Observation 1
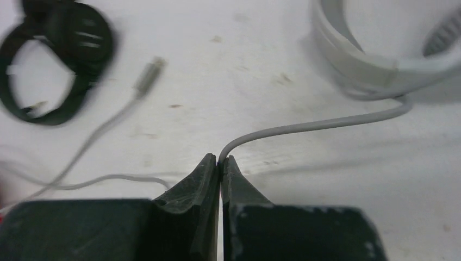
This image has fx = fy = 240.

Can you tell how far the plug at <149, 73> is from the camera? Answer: about 27.6 centimetres
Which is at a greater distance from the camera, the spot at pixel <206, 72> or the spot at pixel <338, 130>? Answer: the spot at pixel <206, 72>
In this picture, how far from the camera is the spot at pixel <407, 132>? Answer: about 21.1 centimetres
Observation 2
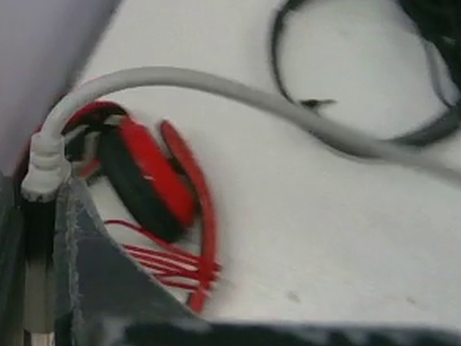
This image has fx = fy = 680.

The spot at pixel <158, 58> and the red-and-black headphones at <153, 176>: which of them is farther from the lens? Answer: the spot at pixel <158, 58>
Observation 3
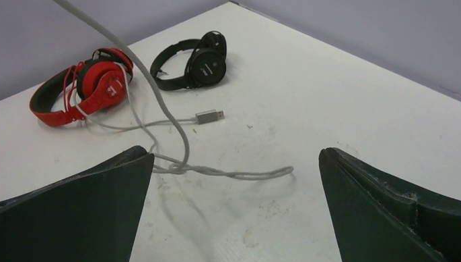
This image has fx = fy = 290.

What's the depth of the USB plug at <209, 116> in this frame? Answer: about 50.2 centimetres
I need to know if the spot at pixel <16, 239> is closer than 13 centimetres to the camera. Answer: yes
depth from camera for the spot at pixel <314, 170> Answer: about 40.2 centimetres
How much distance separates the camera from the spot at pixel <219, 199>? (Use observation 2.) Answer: about 52.2 centimetres
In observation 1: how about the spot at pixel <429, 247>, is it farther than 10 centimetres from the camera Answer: yes
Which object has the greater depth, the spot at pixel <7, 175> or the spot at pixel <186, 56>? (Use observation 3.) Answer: the spot at pixel <186, 56>
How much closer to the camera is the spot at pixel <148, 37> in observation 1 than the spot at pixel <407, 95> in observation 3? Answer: 17.5 centimetres
